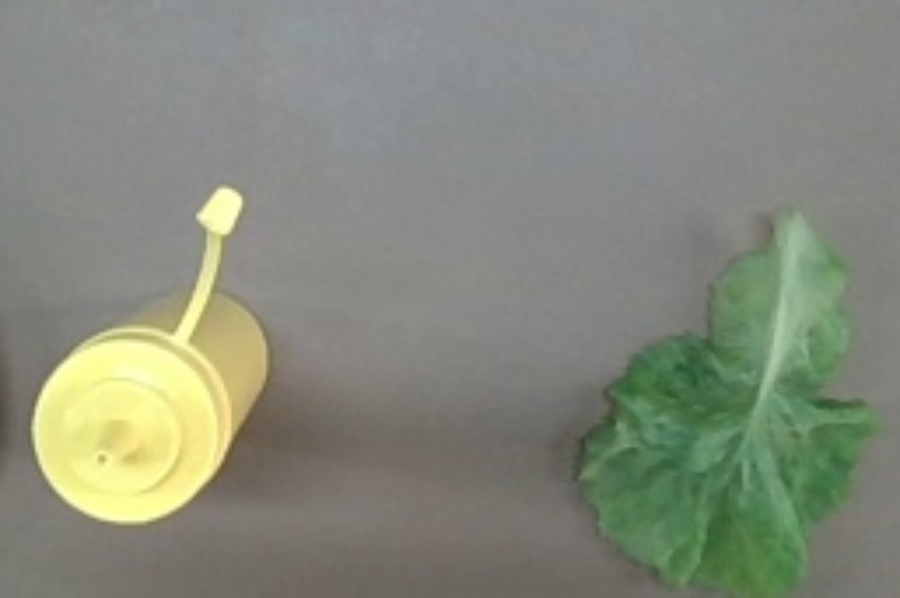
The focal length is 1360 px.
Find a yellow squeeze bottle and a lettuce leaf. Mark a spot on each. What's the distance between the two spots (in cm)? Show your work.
Yellow squeeze bottle: at (141, 407), depth ≈ 43.2 cm
Lettuce leaf: at (719, 459), depth ≈ 58.7 cm
Difference across the image ≈ 22.7 cm
Depth difference = 58.7 - 43.2 = 15.5 cm
Distance = √(difference across the image² + depth difference²) = √(22.7² + 15.5²) = 27.5 cm
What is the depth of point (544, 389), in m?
0.602
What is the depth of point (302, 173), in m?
0.598
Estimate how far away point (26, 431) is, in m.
0.608
